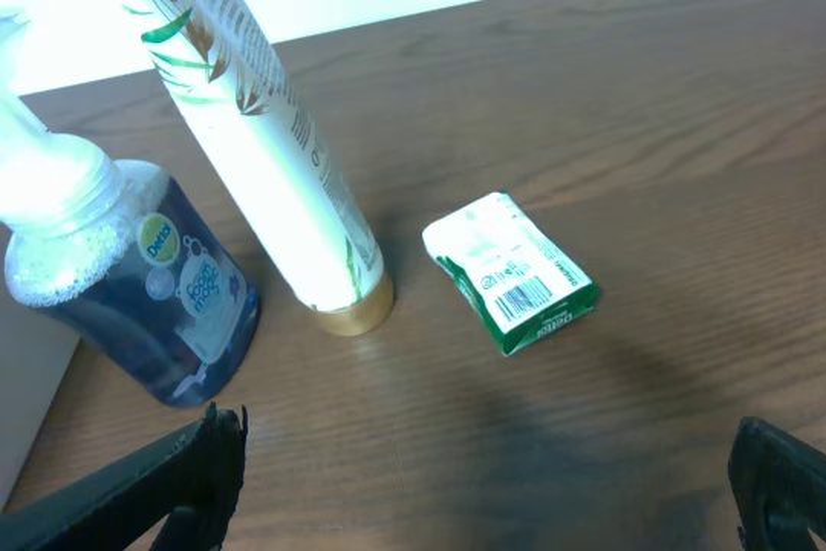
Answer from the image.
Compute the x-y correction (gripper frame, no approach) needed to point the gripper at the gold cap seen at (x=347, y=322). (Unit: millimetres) Left by 72mm / down by 59mm.
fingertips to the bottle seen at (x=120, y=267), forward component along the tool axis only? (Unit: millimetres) 108mm.
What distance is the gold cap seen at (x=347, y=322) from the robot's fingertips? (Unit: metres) 0.18m.
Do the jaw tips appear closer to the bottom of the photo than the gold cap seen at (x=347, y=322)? Yes.
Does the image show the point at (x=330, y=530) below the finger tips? Yes.
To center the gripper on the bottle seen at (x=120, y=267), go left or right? Left.
